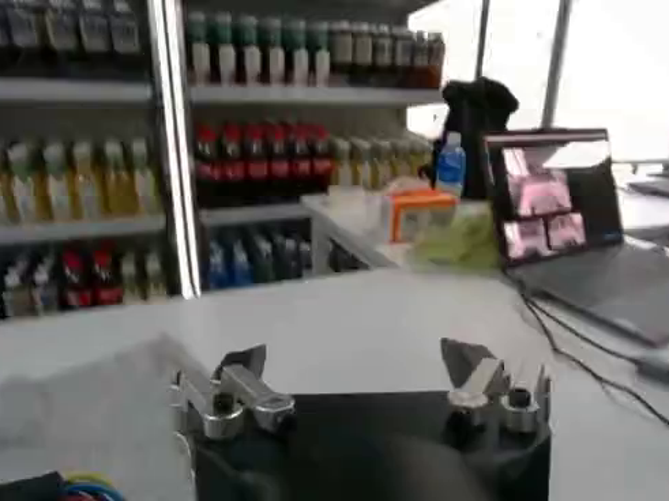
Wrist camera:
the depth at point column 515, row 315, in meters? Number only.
0.646
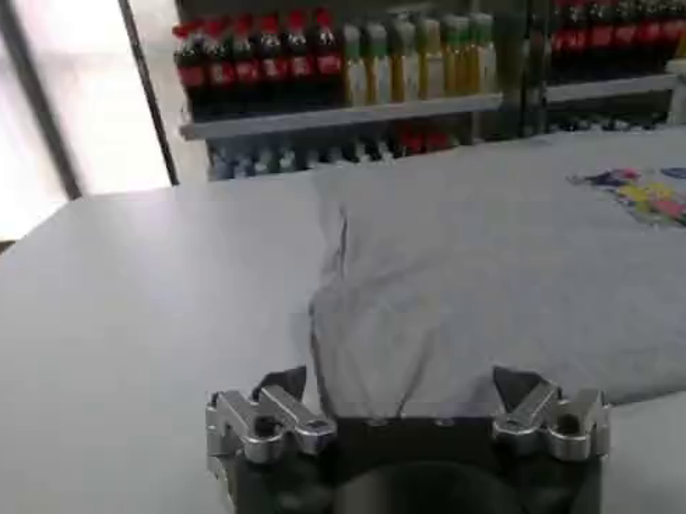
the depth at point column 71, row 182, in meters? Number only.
1.960
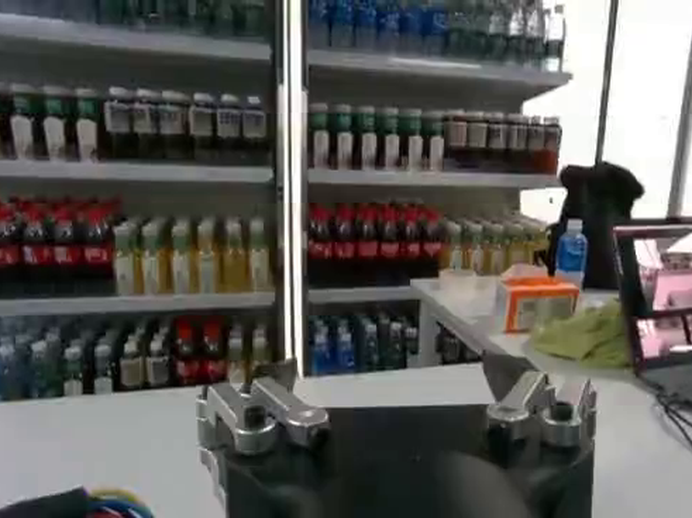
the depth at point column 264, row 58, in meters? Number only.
1.364
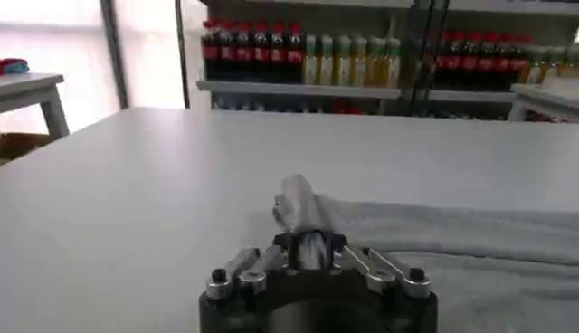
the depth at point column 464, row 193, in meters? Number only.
0.281
